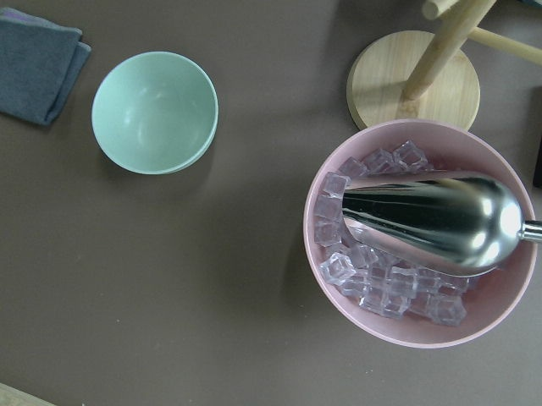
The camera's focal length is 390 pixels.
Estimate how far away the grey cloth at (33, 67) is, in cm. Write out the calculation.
Actual size ≈ 12.8 cm
Endpoints: (18, 117), (48, 21)
Size in pixels = sqrt((48 - 18)^2 + (117 - 21)^2) = 101 px
Distance from the camera = focal length * actual size / size in pixels = 390 * 12.8 / 101 = 49.4 cm
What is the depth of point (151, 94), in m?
0.455
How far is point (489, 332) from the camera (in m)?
0.415
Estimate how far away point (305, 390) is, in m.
0.414
